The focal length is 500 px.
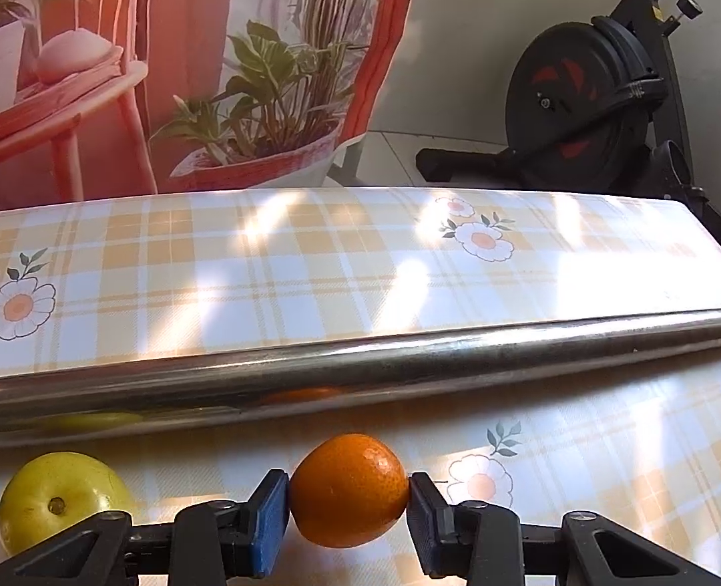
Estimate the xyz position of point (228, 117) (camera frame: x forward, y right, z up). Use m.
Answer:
(0.648, -0.178, 0.247)

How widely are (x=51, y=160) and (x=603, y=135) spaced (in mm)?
1017

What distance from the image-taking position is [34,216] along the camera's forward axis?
0.250m

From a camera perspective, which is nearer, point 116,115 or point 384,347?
point 384,347

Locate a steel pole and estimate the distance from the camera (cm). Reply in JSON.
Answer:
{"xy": [288, 371], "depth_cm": 17.8}

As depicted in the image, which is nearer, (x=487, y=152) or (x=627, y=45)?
(x=627, y=45)

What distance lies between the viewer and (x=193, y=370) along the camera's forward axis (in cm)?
16.7

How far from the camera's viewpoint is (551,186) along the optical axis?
112.8cm

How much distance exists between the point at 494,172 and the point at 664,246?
92.6 cm

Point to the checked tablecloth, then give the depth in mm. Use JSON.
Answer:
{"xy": [621, 500], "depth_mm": 199}

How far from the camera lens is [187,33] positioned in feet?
1.655

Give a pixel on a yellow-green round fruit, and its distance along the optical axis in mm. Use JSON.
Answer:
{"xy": [58, 500], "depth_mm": 114}

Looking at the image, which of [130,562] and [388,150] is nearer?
[130,562]

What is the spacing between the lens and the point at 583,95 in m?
1.002

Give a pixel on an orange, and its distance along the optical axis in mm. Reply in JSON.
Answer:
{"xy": [349, 490], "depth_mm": 127}

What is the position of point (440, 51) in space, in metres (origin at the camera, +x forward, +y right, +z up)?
(1.218, 0.215, 0.651)

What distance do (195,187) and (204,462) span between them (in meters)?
0.580

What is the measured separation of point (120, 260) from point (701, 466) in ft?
1.100

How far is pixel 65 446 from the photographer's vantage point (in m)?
0.159

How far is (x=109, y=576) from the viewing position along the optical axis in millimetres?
65

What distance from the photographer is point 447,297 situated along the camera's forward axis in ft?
0.864

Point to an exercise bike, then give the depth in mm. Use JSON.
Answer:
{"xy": [608, 93], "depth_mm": 927}
